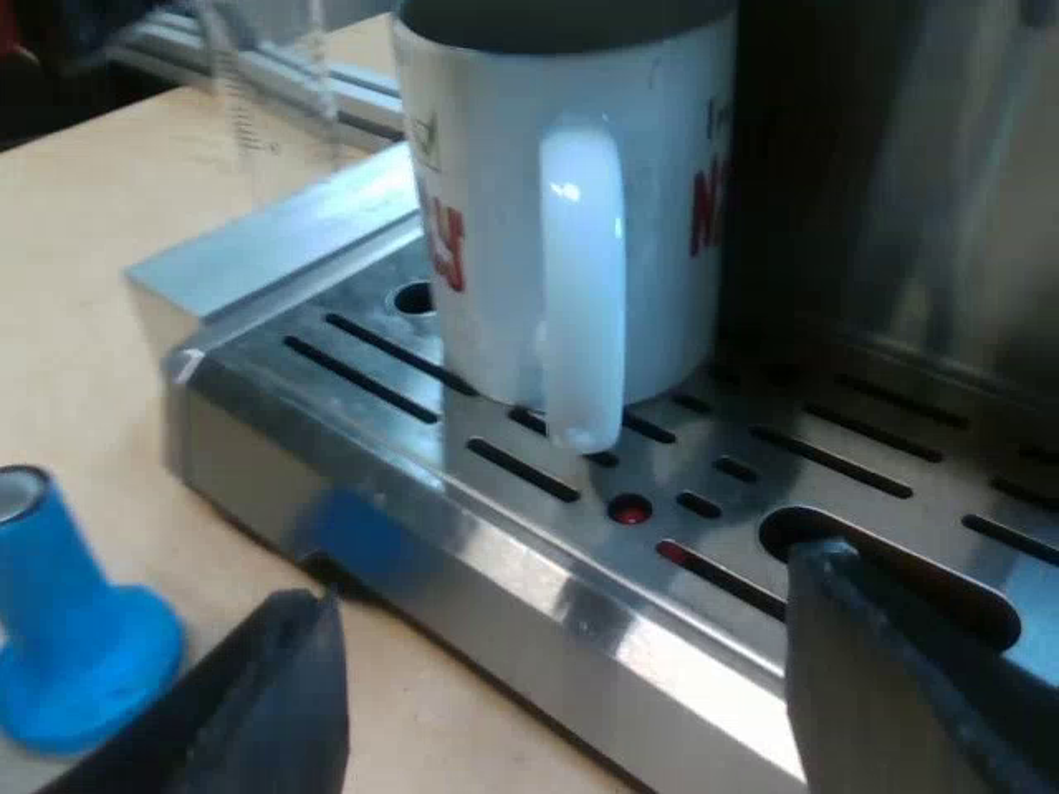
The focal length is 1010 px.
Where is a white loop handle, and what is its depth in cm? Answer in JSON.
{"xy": [584, 283], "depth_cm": 19.9}
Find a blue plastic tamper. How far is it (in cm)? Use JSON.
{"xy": [67, 629], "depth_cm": 25.2}
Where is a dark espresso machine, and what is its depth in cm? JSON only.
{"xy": [927, 182], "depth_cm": 24.9}
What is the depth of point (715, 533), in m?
0.230
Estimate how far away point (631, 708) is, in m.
0.213
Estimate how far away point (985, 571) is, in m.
0.215
